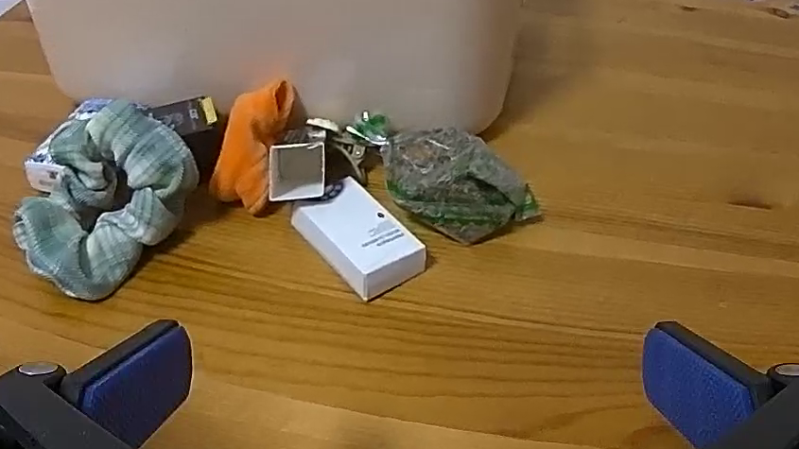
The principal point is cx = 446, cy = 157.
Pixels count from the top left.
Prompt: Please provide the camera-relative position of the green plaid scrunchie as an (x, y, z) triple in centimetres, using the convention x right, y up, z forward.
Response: (-15.5, -2.0, 31.5)

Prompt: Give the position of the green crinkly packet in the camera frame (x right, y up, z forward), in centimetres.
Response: (1.2, -1.0, 30.9)

